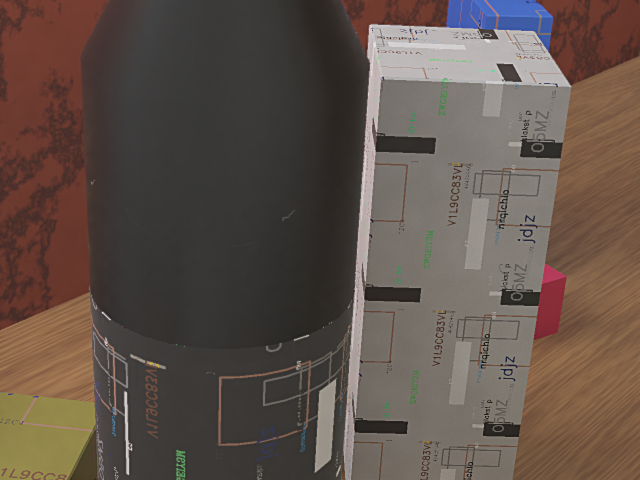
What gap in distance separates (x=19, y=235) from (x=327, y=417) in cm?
62.5

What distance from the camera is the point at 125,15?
331 millimetres

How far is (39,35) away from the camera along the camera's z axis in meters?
0.91

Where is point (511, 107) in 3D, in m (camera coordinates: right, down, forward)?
(0.072, -0.050, 0.438)

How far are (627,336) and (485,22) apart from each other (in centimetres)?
19.9

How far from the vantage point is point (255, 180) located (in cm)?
33.1

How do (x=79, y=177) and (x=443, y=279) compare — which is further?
(x=79, y=177)

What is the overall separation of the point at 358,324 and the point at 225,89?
0.658 feet

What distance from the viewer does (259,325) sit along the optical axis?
1.156 ft

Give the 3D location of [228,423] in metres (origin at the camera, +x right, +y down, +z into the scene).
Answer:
(-0.029, 0.057, 0.366)

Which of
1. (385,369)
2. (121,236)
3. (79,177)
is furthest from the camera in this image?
(79,177)

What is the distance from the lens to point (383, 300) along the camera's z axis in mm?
473

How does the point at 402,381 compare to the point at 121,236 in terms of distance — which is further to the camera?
the point at 402,381

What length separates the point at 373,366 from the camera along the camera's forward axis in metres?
0.49

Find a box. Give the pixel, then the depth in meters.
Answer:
[450,249], 0.464 meters

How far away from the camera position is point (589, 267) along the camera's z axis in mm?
759

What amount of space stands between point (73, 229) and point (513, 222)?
2.013 feet

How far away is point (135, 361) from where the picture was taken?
364mm
